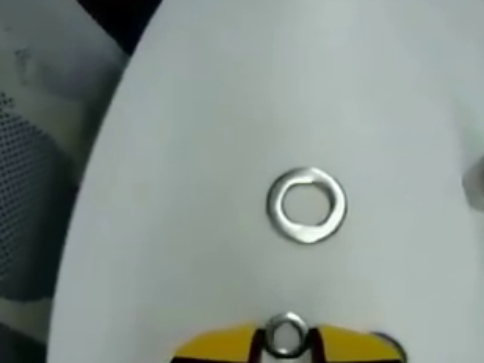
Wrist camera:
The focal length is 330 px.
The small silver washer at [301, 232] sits 0.143 m from the camera.
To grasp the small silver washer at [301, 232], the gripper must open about 0.035 m.
